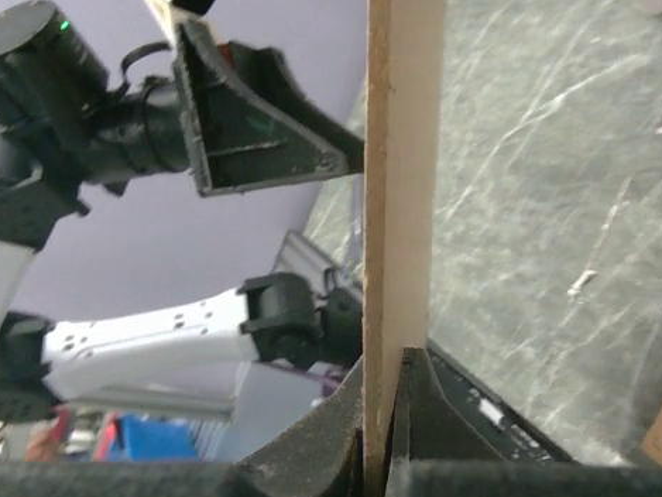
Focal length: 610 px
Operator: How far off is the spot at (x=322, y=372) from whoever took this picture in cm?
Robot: 78.3
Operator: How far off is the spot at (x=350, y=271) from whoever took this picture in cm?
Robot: 79.0
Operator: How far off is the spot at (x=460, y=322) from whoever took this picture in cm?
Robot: 58.6
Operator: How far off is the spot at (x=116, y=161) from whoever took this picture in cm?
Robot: 43.6
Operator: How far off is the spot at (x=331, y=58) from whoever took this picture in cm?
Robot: 89.1
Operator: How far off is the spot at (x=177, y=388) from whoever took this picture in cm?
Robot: 97.2
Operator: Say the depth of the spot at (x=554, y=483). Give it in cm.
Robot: 3.1
